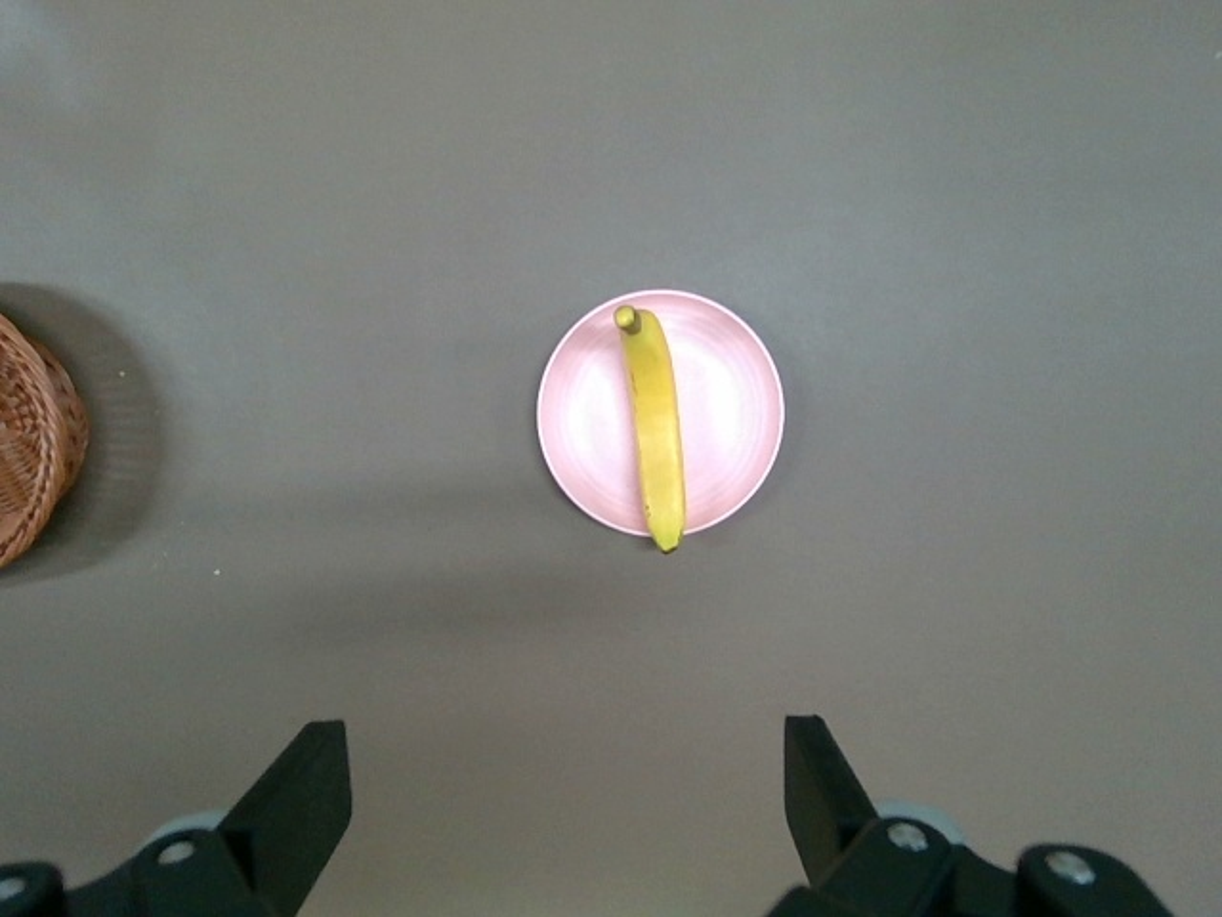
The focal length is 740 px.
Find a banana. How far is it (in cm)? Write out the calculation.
Position in the image: (646, 354)
Endpoints: (638, 309), (675, 549)
Size in pixels = √((675 - 638)² + (549 - 309)²) = 243 px
Physical size ≈ 18.6 cm
Distance from the camera = focal length · physical size / size in pixels = 740 · 18.6 / 243 = 56.6 cm
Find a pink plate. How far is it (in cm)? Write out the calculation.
Position in the image: (732, 402)
Endpoints: (537, 412), (783, 412)
Size in pixels = 783 - 537 = 246 px
Physical size ≈ 19.7 cm
Distance from the camera = focal length · physical size / size in pixels = 740 · 19.7 / 246 = 59.3 cm
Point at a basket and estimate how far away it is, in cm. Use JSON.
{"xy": [44, 421], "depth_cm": 55.5}
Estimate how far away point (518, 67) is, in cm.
58.6
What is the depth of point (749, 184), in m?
0.591
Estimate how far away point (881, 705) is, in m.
0.632
